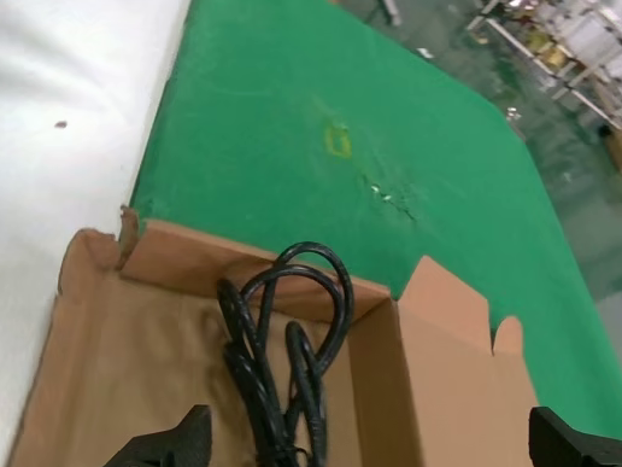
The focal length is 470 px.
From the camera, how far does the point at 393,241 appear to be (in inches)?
17.89

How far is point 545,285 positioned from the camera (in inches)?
22.81

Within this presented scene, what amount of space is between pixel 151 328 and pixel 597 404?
0.482m

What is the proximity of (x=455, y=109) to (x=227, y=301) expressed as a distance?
557mm

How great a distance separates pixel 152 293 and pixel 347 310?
0.120m

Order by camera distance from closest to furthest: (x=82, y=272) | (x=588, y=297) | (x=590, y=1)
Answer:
(x=82, y=272) < (x=588, y=297) < (x=590, y=1)

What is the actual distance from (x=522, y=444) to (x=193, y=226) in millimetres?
325

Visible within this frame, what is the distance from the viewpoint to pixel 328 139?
1.594ft

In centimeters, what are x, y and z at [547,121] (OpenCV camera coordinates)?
(200.2, -94.9, 386.2)

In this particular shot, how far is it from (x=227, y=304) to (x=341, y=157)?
0.802 feet

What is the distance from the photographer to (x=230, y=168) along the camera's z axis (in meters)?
0.388

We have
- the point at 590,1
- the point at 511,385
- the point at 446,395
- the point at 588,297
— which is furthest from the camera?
the point at 590,1

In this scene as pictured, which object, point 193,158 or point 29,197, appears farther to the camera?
point 193,158

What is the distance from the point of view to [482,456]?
0.332m

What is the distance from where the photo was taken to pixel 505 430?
1.252 feet

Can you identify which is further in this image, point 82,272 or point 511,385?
point 511,385

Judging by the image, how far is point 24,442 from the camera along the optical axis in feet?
0.615

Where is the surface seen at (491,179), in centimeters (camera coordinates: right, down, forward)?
(25.5, -7.7, 65.5)

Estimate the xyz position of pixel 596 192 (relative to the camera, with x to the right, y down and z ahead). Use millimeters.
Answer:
(2218, -319, 3539)

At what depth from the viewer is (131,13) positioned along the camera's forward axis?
1.412ft

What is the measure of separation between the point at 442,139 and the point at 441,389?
1.304 feet

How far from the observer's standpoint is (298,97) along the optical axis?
497mm

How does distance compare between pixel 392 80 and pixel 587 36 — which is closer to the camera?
pixel 392 80
